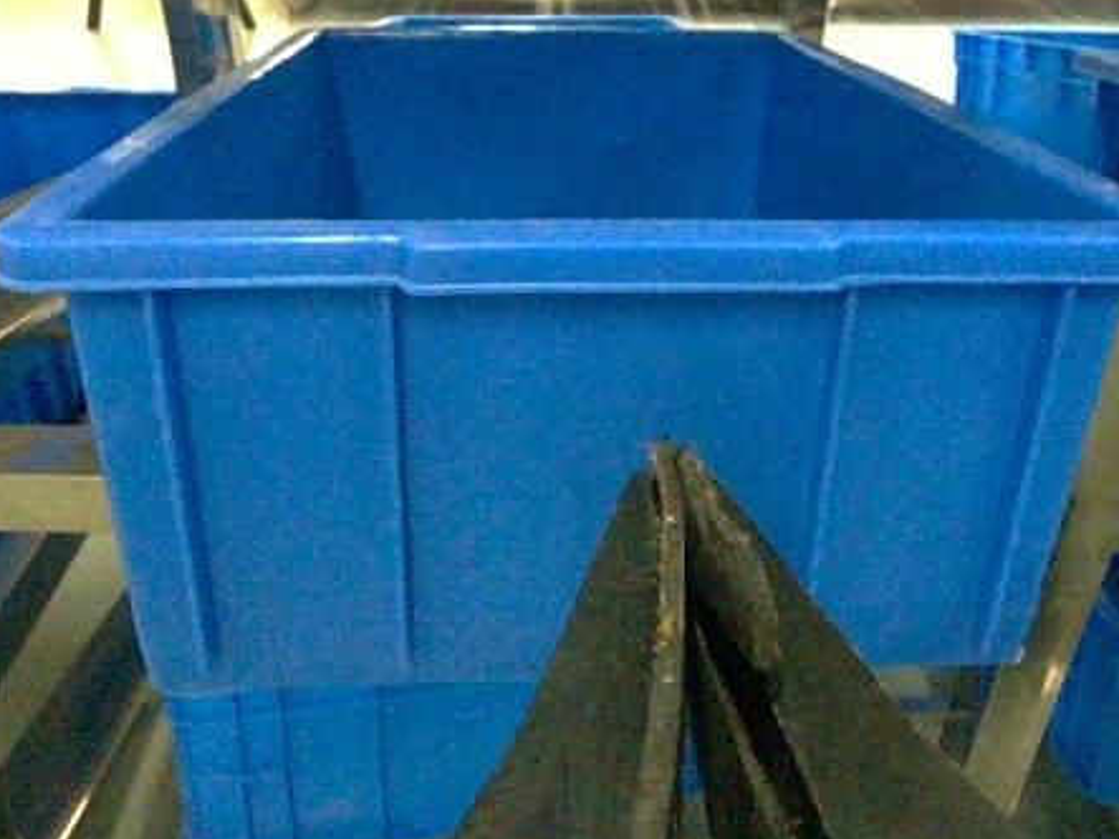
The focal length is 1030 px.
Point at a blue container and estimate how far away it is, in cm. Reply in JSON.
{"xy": [582, 251], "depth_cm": 27.9}
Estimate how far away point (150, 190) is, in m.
0.359
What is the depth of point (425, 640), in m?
0.345
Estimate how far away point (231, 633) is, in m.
0.340
